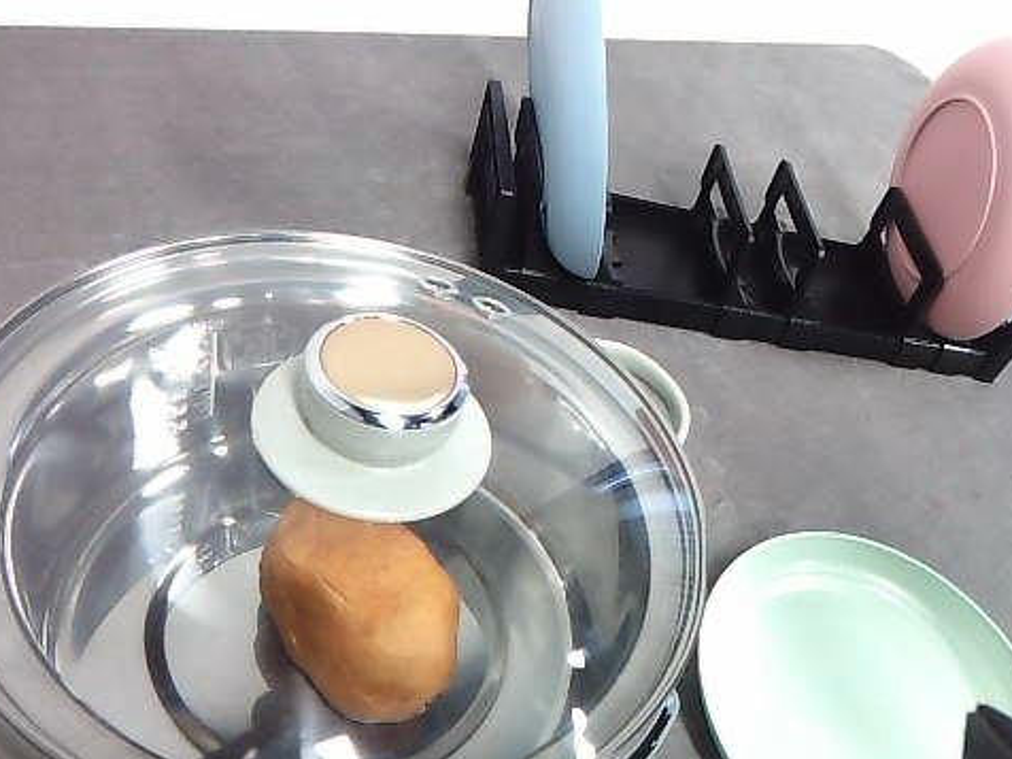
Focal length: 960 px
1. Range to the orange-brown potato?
337 millimetres.
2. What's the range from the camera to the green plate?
531 millimetres.
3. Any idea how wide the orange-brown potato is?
87 millimetres.
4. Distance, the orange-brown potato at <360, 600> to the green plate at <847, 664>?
291 millimetres.
